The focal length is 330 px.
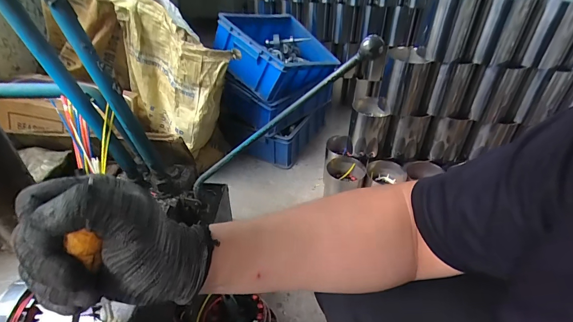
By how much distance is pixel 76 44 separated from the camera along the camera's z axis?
18.30 inches

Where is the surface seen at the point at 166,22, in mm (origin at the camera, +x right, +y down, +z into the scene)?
(-340, -390, 935)

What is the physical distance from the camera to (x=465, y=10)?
82.8 cm

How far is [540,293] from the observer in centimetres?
22.6

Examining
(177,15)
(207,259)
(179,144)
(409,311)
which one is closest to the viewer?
(207,259)

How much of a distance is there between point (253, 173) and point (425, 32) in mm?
1026

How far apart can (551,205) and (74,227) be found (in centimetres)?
30.5

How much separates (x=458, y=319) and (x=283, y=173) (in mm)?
959

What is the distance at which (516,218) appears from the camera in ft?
0.789

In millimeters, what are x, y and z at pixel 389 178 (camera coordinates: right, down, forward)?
(347, 57, 1111)

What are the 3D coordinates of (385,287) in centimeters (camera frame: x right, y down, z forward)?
(10.1, 12.9, 33.7)

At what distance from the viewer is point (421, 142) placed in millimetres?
1074

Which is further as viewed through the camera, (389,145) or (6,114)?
(389,145)

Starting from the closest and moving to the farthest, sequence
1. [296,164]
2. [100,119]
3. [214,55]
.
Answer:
1. [100,119]
2. [214,55]
3. [296,164]

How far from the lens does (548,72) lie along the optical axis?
87.9 cm

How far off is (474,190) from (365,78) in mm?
1311

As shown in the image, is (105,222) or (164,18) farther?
(164,18)

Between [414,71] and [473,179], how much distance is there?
70.2cm

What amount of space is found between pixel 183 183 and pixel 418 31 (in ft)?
4.328

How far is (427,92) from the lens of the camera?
38.02 inches

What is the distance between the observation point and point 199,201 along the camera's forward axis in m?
0.659

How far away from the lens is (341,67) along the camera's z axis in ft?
1.379

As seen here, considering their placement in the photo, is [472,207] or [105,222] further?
[472,207]
